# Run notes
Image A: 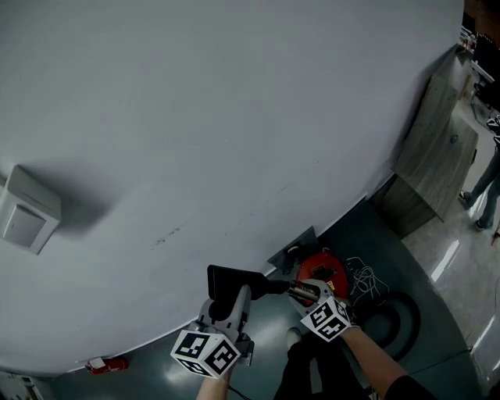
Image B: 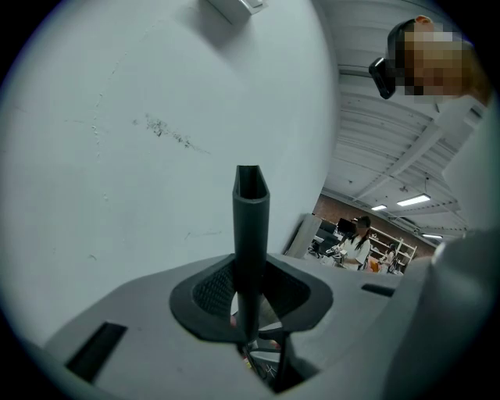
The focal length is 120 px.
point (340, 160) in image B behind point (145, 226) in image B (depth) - 2.51 meters.
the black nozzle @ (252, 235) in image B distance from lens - 0.07 meters.
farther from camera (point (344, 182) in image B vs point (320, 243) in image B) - Point (344, 182) in image B.
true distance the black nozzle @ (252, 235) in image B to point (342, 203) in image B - 6.61 meters.
